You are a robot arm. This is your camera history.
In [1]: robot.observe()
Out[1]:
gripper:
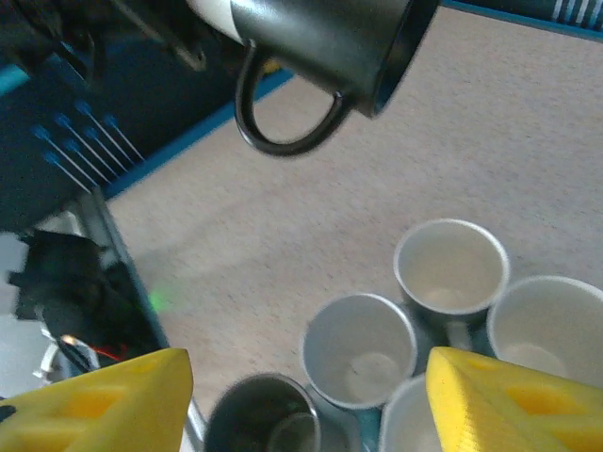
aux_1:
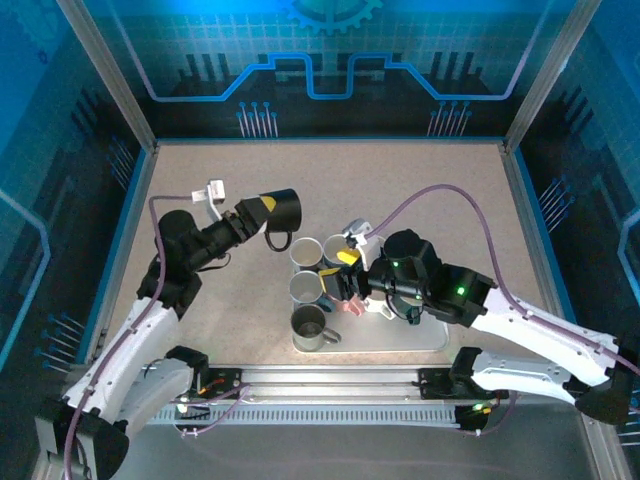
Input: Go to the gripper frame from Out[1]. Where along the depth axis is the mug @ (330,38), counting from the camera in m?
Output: 0.138
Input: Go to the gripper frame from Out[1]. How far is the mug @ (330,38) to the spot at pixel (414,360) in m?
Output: 0.199
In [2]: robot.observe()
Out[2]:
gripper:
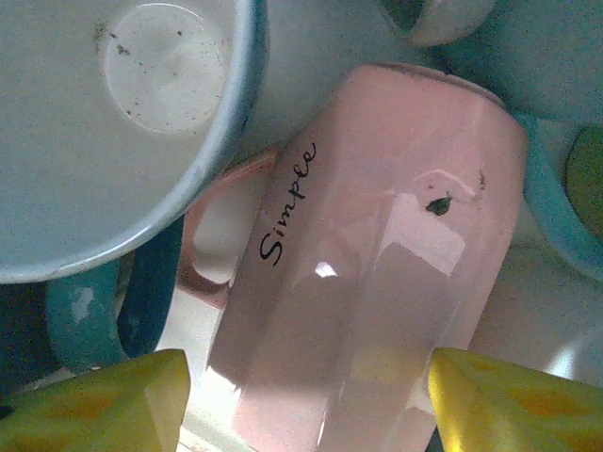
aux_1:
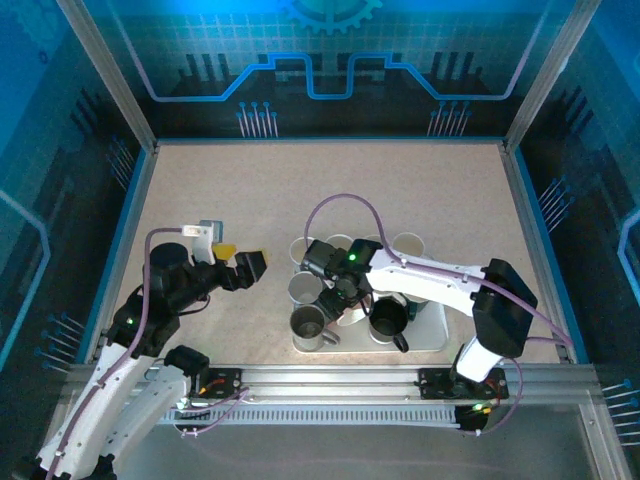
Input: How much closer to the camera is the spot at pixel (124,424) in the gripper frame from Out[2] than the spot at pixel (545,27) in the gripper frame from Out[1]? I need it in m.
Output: 0.510
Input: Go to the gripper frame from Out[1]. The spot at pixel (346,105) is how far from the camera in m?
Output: 0.159
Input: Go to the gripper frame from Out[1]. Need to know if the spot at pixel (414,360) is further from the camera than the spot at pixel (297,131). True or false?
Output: False.
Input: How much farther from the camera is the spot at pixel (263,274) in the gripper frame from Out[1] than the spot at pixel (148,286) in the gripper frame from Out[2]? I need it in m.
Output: 0.349
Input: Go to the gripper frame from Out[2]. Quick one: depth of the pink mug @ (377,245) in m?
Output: 0.087
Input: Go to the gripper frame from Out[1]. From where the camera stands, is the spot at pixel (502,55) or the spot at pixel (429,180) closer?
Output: spot at pixel (429,180)
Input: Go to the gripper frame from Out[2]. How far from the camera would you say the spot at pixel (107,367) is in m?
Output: 0.078
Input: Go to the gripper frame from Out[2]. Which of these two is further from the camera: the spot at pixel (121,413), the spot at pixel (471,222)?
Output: spot at pixel (471,222)
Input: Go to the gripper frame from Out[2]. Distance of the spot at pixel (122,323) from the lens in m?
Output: 0.091
